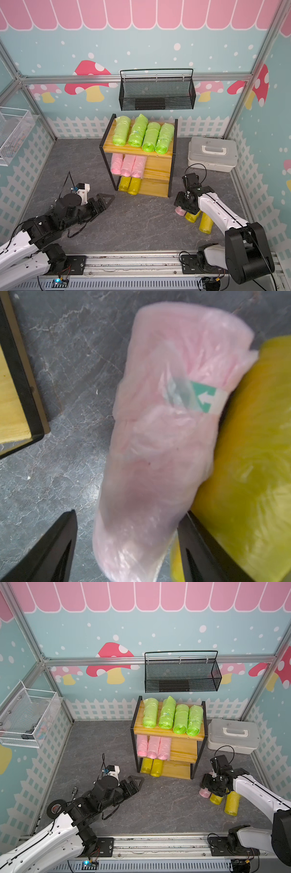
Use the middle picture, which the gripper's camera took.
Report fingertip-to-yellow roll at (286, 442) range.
~85 mm
